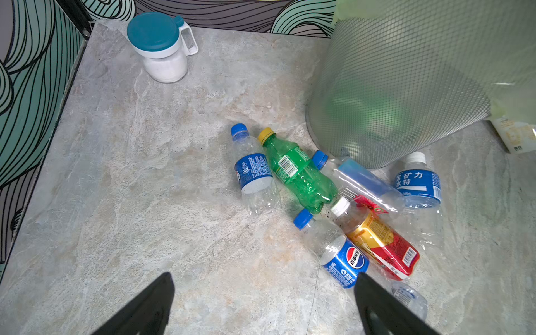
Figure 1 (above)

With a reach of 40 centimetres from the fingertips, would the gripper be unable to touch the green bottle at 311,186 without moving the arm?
No
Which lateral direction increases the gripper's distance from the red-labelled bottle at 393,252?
Left
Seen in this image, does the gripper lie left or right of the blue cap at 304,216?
Left
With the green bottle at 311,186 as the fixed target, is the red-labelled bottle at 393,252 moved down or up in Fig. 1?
Up
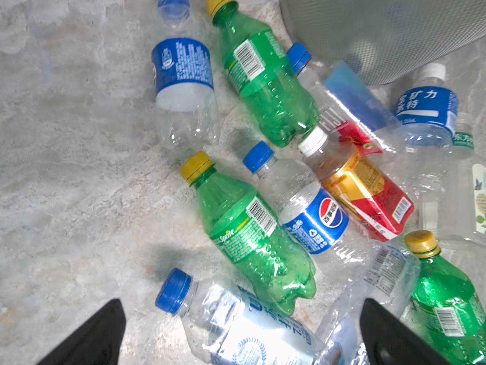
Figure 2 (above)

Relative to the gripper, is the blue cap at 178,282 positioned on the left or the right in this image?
Left
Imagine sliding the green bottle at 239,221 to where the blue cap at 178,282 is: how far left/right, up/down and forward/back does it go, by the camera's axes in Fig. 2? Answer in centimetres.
5.1 centimetres left; 4.8 centimetres down; 0.1 centimetres forward
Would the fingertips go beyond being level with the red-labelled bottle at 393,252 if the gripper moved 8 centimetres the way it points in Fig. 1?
No
